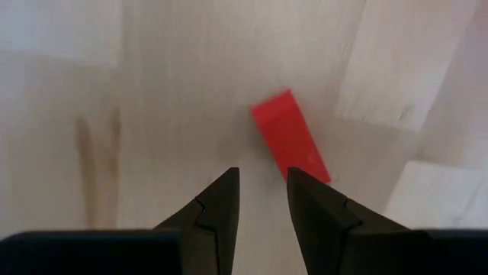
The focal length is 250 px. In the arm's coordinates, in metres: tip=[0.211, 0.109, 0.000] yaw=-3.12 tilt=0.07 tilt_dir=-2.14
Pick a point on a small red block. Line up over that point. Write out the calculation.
Small red block: at (290, 137)
Going straight down, the gripper lands at: (263, 167)
Error right in the image ≈ 0.010 m
Error up in the image ≈ 0.017 m
Image right, in the arm's axes = (cos(yaw), sin(yaw)) = (cos(-3.12), sin(-3.12)) = (-1.000, -0.022)
Image up, in the arm's axes = (-sin(yaw), cos(yaw)) = (0.022, -1.000)
Move = error right · image right + error up · image up = 0.010 · (-1.000, -0.022) + 0.017 · (0.022, -1.000) = (-0.010, -0.017) m
Goal = tip + move = (0.211, 0.109) + (-0.010, -0.017) = (0.201, 0.092) m
Length of the move = √((-0.010)² + (-0.017)²) = 0.01972 m
Lined up before moving (within 0.02 m)? 0.01972 < 0.02, so yes
